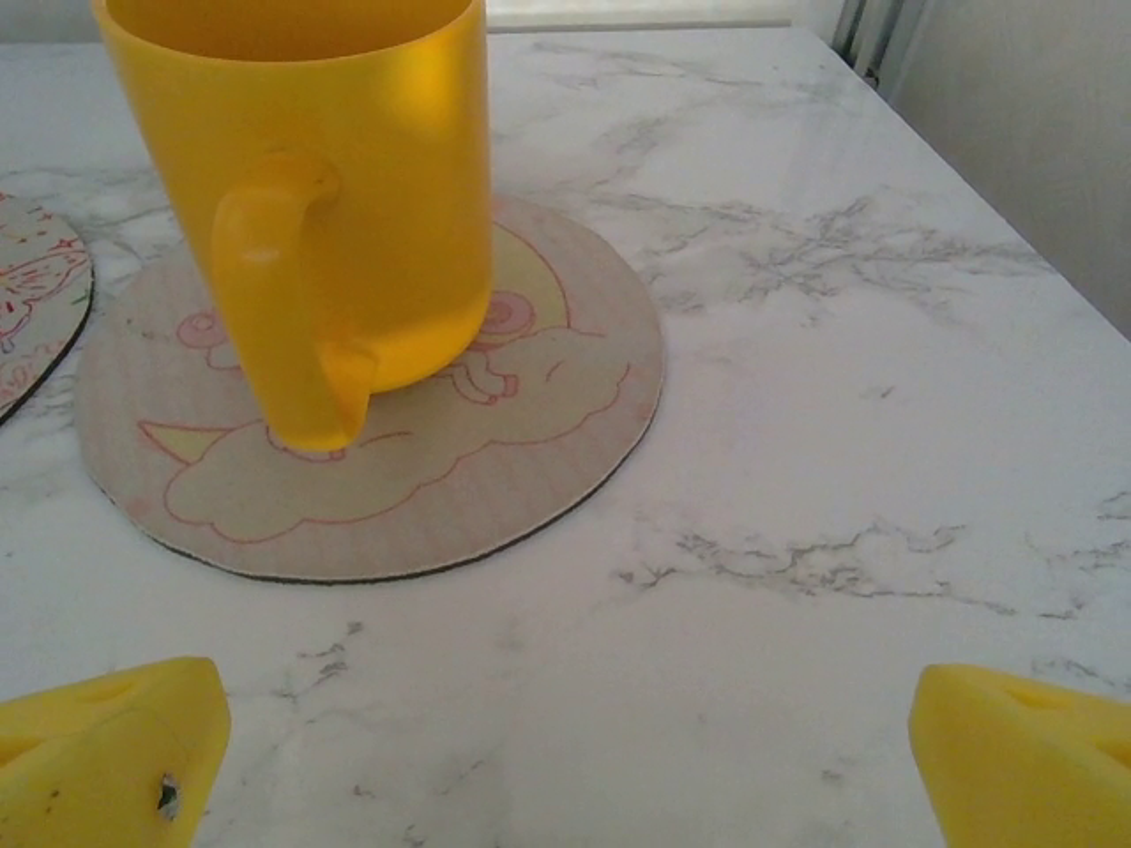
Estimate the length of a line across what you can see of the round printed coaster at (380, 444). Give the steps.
Actual span ≈ 17.2 cm
Edge pixels: (81, 448), (664, 350)
Apparent span = √((664 - 81)² + (448 - 350)²) = 591 px
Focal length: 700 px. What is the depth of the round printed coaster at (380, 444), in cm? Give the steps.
Depth = focal length · actual span / apparent span = 700 · 17.2 / 591 = 20.4 cm
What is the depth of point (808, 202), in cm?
29.3
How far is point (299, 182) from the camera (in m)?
0.128
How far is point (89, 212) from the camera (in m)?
0.261
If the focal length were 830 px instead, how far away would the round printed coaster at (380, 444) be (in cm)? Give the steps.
Depth = focal length · actual span / apparent span = 830 · 17.2 / 591 = 24.2 cm
